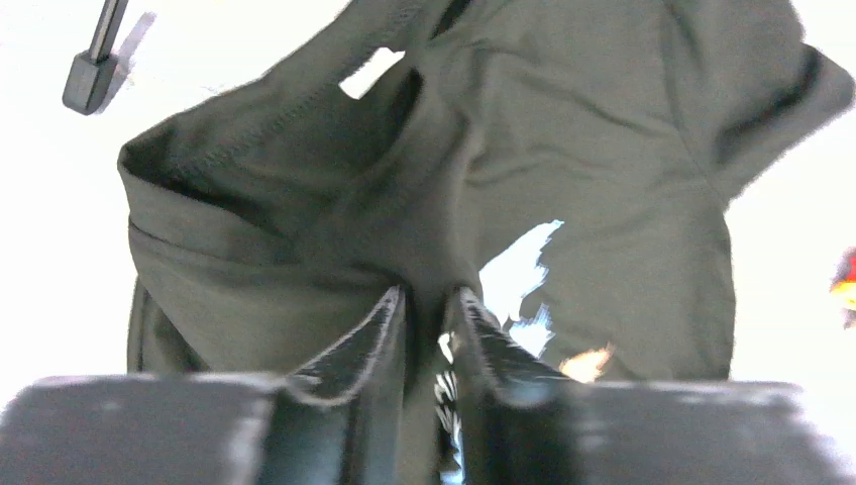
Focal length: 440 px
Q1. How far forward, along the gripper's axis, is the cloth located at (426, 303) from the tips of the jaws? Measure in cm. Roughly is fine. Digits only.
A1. 1

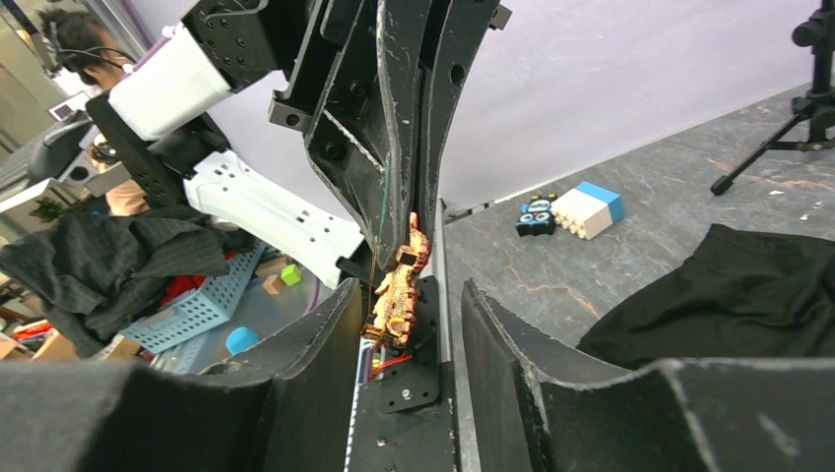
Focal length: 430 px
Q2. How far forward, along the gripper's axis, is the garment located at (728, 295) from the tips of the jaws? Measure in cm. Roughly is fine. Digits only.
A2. 11

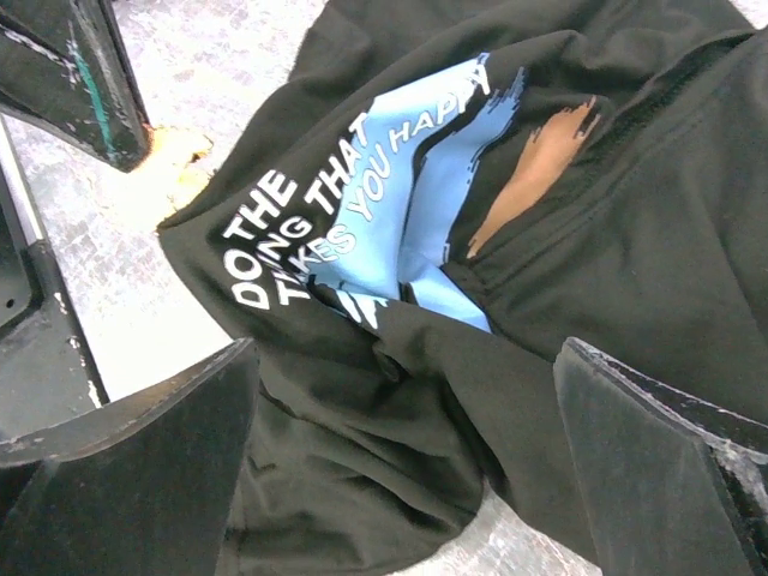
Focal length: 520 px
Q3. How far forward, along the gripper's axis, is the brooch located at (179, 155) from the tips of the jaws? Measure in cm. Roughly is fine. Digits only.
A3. 7

